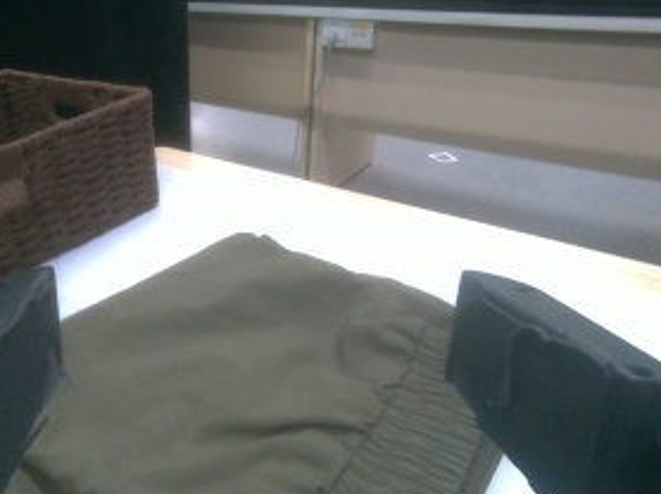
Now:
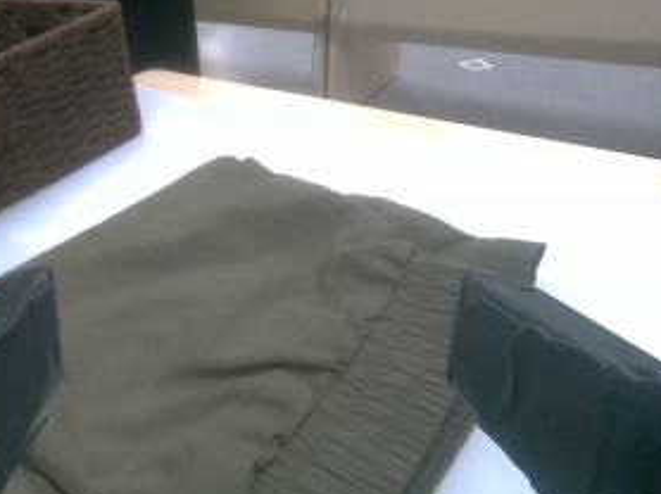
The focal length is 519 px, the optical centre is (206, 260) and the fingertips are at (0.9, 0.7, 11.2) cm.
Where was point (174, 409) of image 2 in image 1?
[217, 463]
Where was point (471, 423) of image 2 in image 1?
[485, 484]
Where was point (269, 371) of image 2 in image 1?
[303, 431]
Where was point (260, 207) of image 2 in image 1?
[281, 281]
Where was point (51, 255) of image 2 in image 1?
[85, 314]
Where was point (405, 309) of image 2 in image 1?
[420, 379]
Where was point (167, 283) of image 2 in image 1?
[198, 347]
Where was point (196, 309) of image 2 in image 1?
[227, 372]
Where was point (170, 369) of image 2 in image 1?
[207, 426]
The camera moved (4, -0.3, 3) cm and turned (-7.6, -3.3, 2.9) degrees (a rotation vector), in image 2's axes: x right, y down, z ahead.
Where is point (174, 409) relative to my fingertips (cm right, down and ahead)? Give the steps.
Same point in image 1: (217, 463)
Lens distortion: small
Corrected for the turn = (217, 463) rotated by (7.6, 3.3, -2.9) degrees = (254, 386)
Shift in x = 254 - 174 = 80 px
Pixels from centre = 254 - 206 = 48 px
Depth = (focal length · move right - pixels from centre · move ahead) / shift = (519 · 4 - 48 · 3) / 80 = (2076 - 144) / 80 = 1932 / 80 = 24.1 cm
Right of the camera = (x - centre x) · depth / focal length = (174 - 206) · 24.1 / 519 = -1.5 cm
Down from the camera = (y - centre y) · depth / focal length = (409 - 260) · 24.1 / 519 = 6.9 cm
From the fingertips = (right, down, depth) - fingertips = (-1.5, 6.9, 24.1) - (0.9, 0.7, 11.2) = (-2.4, 6.2, 12.9) cm
Is that point where the fingertips would close? no
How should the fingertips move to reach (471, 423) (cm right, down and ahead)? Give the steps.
Same point in image 1: (485, 484)
Lens distortion: small
Corrected for the turn = (485, 484) rotated by (7.6, 3.3, -2.9) degrees = (520, 398)
Shift in x = 520 - 471 = 49 px
Pixels from centre = 520 - 206 = 314 px
Depth = (focal length · move right - pixels from centre · move ahead) / shift = (519 · 4 - 314 · 3) / 49 = (2076 - 942) / 49 = 1134 / 49 = 23.1 cm
Right of the camera ≈ 12.0 cm
Down from the camera ≈ 7.3 cm
From the fingertips = (right, down, depth) - fingertips = (12.0, 7.3, 23.1) - (0.9, 0.7, 11.2) = (11.1, 6.6, 11.9) cm
Is that point where the fingertips would close? no
